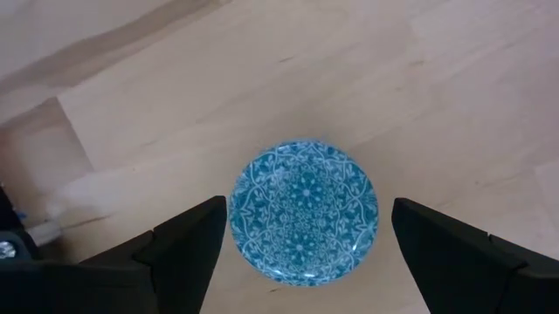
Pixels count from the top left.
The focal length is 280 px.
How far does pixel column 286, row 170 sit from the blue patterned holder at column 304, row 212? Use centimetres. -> approx 1.9 cm
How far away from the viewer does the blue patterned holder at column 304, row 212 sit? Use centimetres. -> The camera is 11.6 cm from the blue patterned holder at column 304, row 212.
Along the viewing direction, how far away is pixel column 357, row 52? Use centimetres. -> 14.3 cm from the camera.
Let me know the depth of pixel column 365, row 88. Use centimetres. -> 14.6 cm, roughly.
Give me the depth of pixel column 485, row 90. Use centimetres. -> It's about 14.2 cm away.
